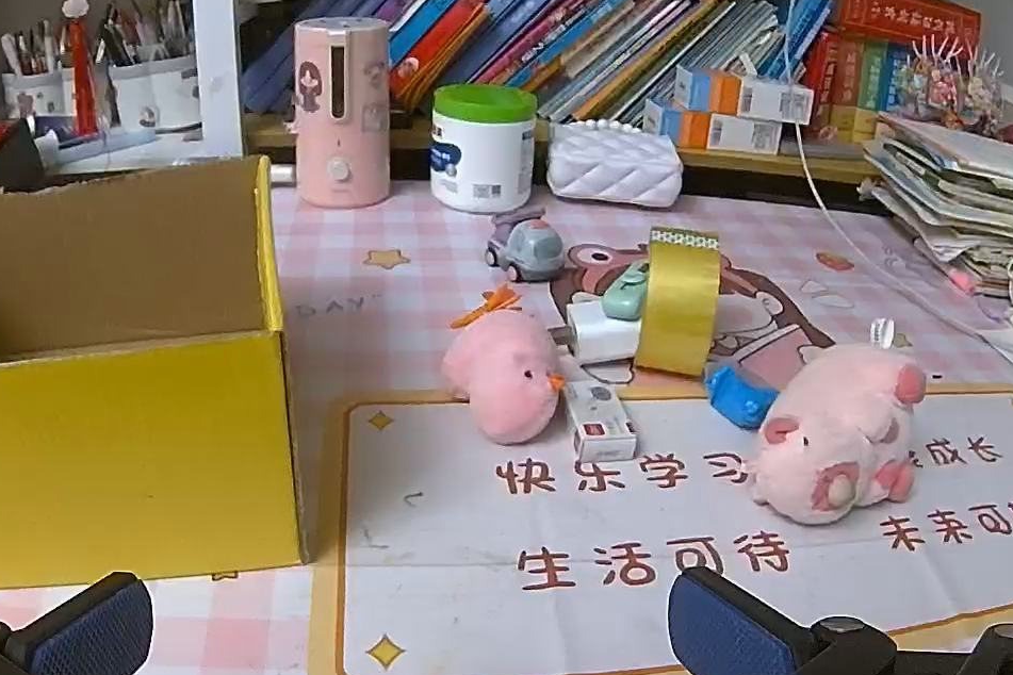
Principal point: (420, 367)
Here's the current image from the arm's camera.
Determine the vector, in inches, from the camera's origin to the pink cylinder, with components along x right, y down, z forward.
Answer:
(-2.5, -11.0, 24.4)
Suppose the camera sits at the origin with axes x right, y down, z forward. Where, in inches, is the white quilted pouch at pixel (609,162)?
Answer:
(7.1, -8.1, 27.3)
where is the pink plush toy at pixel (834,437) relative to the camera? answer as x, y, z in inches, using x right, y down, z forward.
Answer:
(7.9, 0.9, 13.5)
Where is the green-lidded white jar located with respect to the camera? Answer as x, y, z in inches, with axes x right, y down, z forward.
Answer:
(2.4, -8.8, 25.6)
